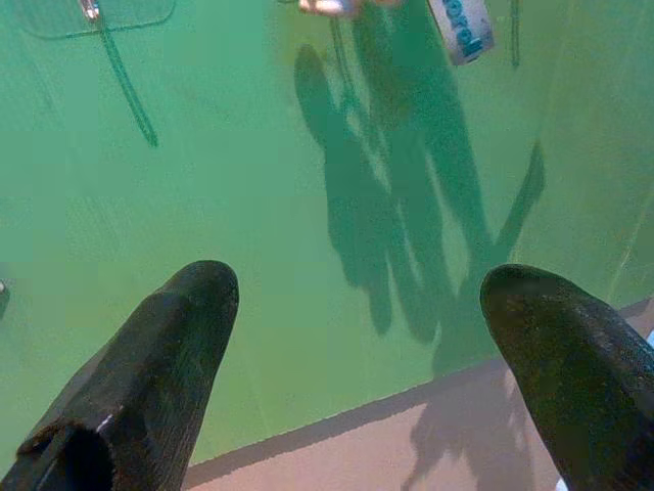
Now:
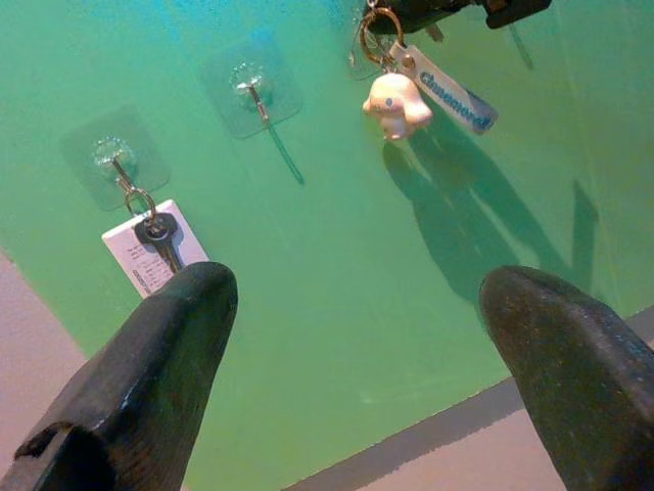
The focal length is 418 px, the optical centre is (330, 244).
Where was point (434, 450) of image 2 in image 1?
[275, 453]
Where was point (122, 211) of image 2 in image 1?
out of view
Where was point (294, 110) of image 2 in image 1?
[157, 18]
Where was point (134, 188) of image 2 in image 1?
out of view
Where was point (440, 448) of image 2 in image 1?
[282, 451]
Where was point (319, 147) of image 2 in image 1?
[192, 93]
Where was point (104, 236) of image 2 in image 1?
out of view
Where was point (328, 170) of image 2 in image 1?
[201, 132]
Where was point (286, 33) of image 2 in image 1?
out of view
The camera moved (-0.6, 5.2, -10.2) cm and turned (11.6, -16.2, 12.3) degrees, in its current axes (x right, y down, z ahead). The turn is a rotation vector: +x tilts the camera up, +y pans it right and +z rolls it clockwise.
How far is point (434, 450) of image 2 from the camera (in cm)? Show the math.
Match in image 1: (275, 453)
Lens distortion: small
With the camera's turn undone = (275, 453) rotated by (-11.6, 16.2, -12.3) degrees = (458, 573)
Disparity in y = 573 - 450 = 123 px
Pixels from centre = 573 - 244 = 329 px
Depth = (focal length × move down - pixels from centre × move ahead) / disparity = (418 × 5.2 - 329 × (-10.2)) / 123 = (2173.6 - (-3355.8)) / 123 = 5529.4 / 123 = 45.0 cm
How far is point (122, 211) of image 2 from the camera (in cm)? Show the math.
Match in image 1: out of view, so can't triangulate
Depth by eye ≈ 28.7 cm
